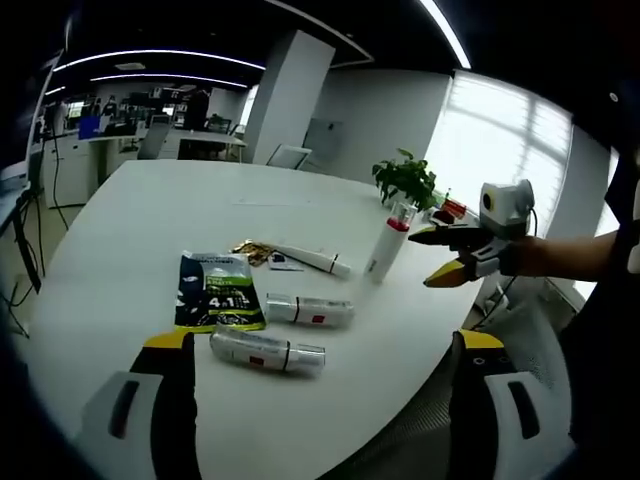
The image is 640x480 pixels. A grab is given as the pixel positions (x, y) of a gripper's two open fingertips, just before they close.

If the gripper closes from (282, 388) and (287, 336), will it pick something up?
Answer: Yes

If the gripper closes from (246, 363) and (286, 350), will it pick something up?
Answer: No

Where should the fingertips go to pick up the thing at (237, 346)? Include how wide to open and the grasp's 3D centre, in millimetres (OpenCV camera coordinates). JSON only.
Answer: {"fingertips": [[248, 382], [258, 329]], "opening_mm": 73, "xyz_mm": [-78, 126, 198]}

